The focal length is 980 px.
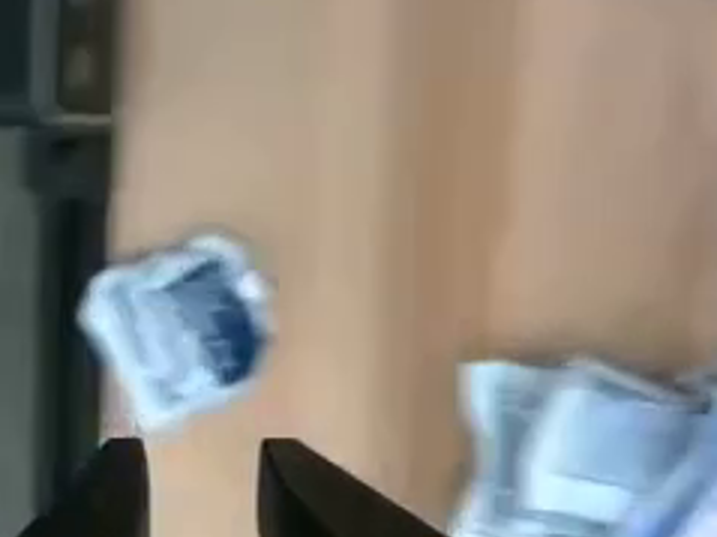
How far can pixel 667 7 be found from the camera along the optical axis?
23.9cm

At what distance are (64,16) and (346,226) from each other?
0.09m

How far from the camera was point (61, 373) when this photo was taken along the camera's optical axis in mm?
253

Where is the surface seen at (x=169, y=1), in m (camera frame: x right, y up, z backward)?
(-0.047, 0.067, -0.244)

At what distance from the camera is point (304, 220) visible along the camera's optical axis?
0.25 m

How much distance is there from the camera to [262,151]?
0.807ft

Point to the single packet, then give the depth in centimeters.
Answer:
(181, 331), 25.0 centimeters

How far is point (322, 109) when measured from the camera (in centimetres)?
24.4

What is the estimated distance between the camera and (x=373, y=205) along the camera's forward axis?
0.25 meters

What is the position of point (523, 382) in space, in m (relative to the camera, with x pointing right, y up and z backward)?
(0.036, -0.026, -0.235)

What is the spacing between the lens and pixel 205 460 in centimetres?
25.5

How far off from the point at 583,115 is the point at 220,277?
0.303ft

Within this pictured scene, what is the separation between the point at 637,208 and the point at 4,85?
14.5cm

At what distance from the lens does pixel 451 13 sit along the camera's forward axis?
24.1 centimetres

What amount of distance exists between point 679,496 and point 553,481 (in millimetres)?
26
